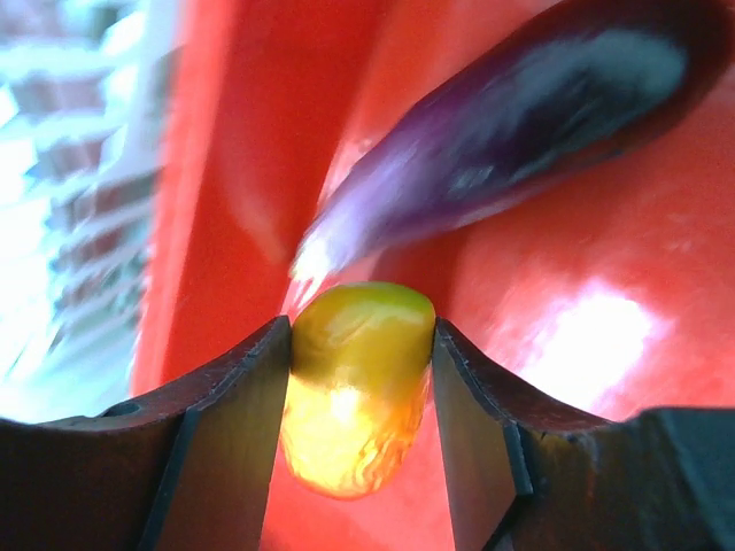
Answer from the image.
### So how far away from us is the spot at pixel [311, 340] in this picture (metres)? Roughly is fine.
0.14

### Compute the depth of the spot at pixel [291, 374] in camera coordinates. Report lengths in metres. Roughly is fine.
0.14

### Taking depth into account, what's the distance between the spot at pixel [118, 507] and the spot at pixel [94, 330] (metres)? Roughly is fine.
0.19

